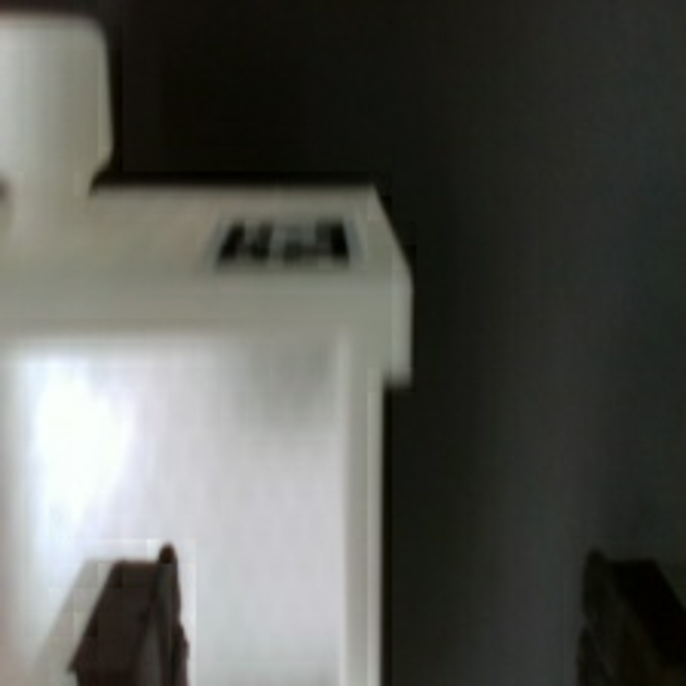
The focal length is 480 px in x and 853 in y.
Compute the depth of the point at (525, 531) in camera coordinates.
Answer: 12.4 cm
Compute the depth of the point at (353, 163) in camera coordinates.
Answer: 10.7 cm
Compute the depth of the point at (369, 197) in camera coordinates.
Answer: 10.8 cm
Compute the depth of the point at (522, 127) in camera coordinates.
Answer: 10.8 cm
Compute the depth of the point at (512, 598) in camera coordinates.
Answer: 12.8 cm
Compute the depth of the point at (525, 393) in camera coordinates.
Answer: 11.8 cm
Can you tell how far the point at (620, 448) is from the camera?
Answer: 12.2 cm
